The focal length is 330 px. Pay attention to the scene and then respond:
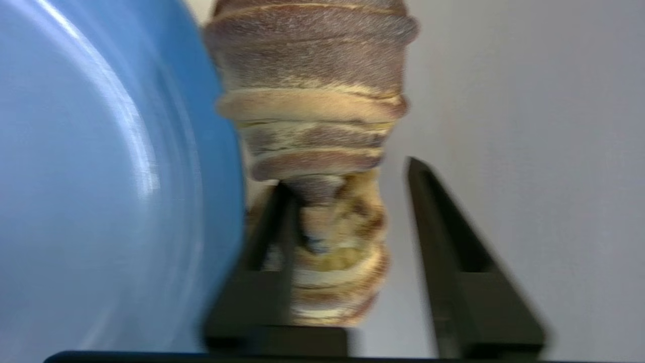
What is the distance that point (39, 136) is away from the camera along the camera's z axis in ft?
0.365

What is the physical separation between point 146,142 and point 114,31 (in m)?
0.042

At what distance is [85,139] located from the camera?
0.119 metres

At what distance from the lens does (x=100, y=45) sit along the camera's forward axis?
0.119 metres

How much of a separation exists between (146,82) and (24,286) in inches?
3.28

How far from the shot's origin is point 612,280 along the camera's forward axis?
387 millimetres

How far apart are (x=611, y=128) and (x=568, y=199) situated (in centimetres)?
9.0

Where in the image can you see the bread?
(312, 100)

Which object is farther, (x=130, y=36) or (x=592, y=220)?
(x=592, y=220)

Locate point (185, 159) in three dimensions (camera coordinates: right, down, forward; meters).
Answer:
(-0.059, -0.010, 0.139)

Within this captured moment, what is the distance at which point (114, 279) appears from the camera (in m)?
0.129

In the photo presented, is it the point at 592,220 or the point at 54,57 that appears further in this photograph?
the point at 592,220

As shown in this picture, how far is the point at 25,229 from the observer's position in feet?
0.364

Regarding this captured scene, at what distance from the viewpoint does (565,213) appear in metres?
0.383

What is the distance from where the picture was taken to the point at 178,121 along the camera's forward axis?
0.441 ft

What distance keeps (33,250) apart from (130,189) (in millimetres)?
36

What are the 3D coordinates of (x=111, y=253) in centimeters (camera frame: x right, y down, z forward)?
(-8.4, 2.8, 12.7)

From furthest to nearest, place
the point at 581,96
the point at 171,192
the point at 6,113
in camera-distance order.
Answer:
1. the point at 581,96
2. the point at 171,192
3. the point at 6,113
